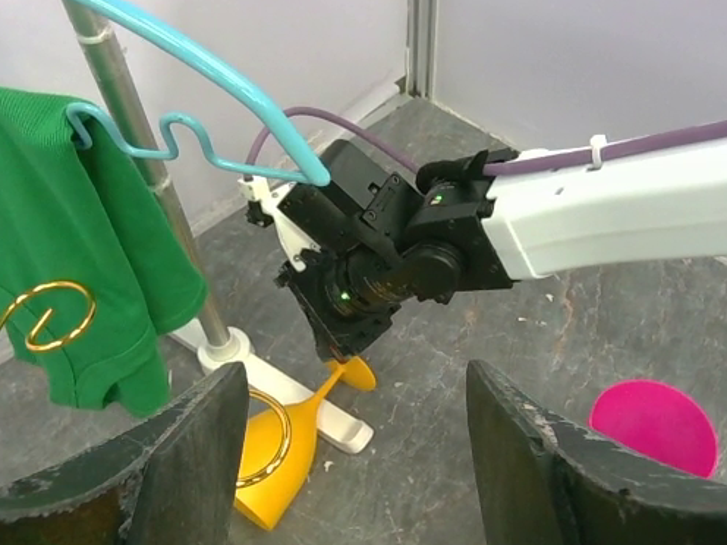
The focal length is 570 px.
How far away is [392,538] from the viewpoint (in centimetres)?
50.1

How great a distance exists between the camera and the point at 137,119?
0.383 meters

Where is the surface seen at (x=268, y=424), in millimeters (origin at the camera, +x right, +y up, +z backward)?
(-82, -132, -492)

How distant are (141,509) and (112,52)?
1.120ft

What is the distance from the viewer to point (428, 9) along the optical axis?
84.4 centimetres

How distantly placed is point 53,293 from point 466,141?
629 mm

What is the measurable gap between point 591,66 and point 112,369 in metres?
0.648

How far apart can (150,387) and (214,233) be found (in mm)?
324

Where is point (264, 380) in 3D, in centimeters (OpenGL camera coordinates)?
(-10.2, -11.1, -58.7)

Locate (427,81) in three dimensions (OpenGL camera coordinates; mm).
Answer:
(102, 308, -934)

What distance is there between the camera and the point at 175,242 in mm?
409

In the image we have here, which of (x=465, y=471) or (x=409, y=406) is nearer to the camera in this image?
(x=465, y=471)

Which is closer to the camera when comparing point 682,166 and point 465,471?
point 682,166

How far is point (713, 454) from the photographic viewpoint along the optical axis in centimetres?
37.3

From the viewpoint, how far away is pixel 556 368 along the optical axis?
600mm

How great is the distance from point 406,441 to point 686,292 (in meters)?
0.372

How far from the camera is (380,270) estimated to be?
1.293 ft

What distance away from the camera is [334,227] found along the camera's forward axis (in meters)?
0.393

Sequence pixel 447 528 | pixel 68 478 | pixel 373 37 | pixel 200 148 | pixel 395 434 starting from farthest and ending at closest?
pixel 373 37 → pixel 200 148 → pixel 395 434 → pixel 447 528 → pixel 68 478

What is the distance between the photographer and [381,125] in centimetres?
87.7

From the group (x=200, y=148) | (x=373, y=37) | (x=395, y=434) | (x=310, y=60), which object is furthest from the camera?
(x=373, y=37)

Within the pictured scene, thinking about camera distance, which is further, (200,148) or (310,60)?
(310,60)

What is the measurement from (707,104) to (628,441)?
0.414 metres
